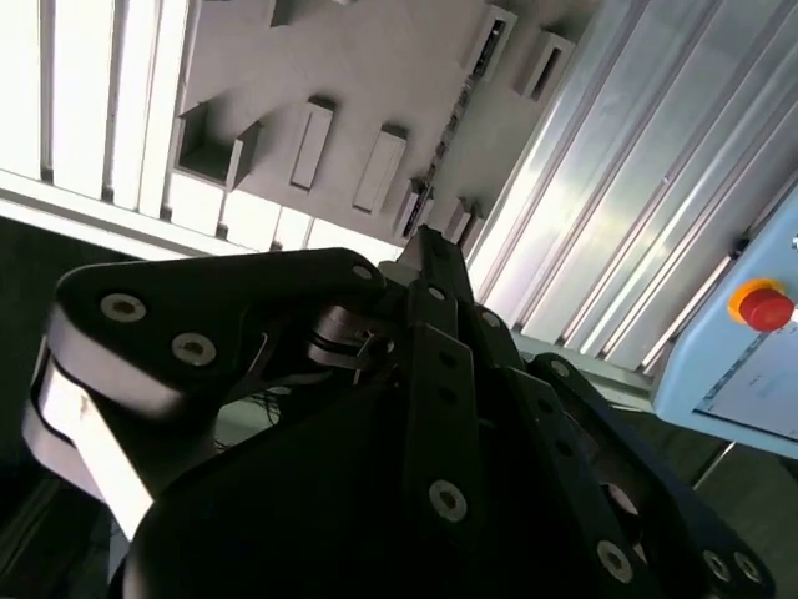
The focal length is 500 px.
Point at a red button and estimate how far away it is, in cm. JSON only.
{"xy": [766, 308], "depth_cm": 32.6}
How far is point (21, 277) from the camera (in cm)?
130.5
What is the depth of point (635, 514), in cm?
9.9
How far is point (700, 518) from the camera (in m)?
0.09
